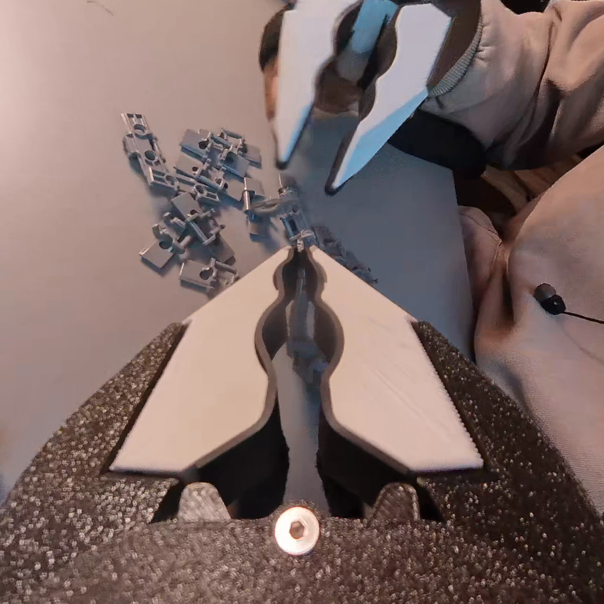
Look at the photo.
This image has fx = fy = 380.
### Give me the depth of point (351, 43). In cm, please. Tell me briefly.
Seen from the camera, point (351, 43) lies at a depth of 20.2 cm.

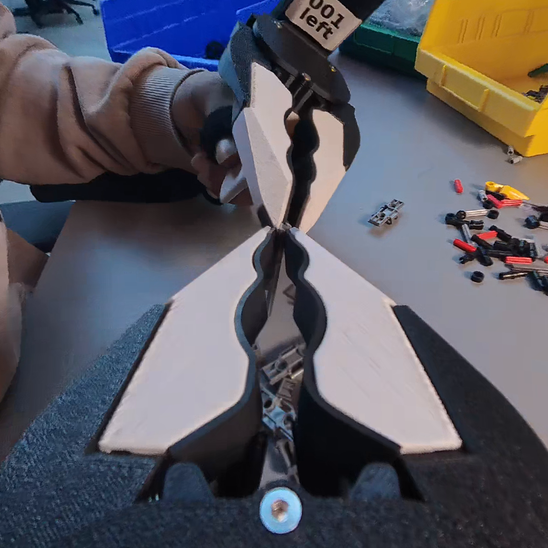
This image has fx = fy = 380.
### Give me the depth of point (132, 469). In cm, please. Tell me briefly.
Seen from the camera, point (132, 469) lies at a depth of 6.1 cm.

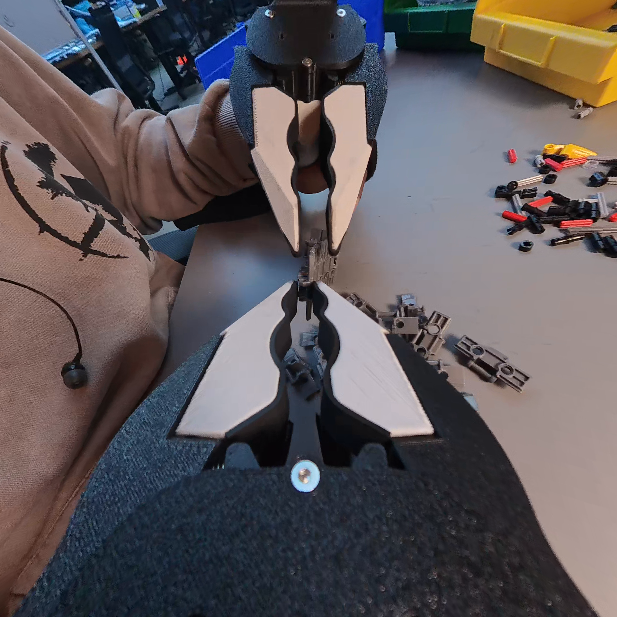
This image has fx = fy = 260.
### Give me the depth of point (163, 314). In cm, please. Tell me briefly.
Seen from the camera, point (163, 314) lies at a depth of 24.3 cm.

